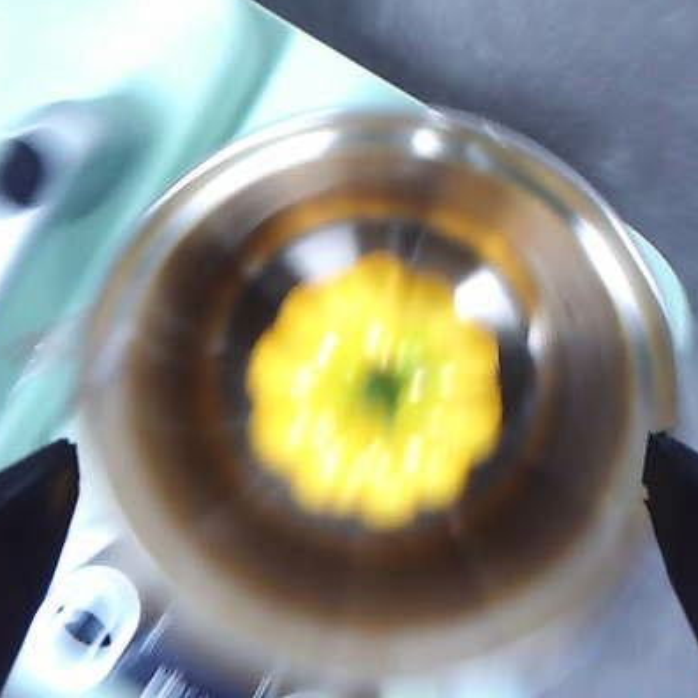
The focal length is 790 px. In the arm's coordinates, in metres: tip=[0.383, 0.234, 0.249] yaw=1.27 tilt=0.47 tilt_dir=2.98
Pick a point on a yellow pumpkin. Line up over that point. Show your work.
Yellow pumpkin: pixel (378, 386)
Spot straight below the gripper: (388, 410)
Gap right in the picture ≈ -0.002 m
Gap up in the picture ≈ 0.008 m
Picture right, in the arm's axes = (cos(yaw), sin(yaw)) = (cos(1.27), sin(1.27)) = (0.296, 0.955)
Picture up, in the arm's axes = (-sin(yaw), cos(yaw)) = (-0.955, 0.296)
Move = gap right · picture right + gap up · picture up = -0.002 · (0.296, 0.955) + 0.008 · (-0.955, 0.296) = (-0.008, 0.000) m
New position = tip + move = (0.383, 0.234) + (-0.008, 0.000) = (0.375, 0.234) m
Length of the move = √((-0.008)² + 0.000²) = 0.008 m
Lined up to begin with (within 0.02 m)? 0.008 < 0.02, so yes
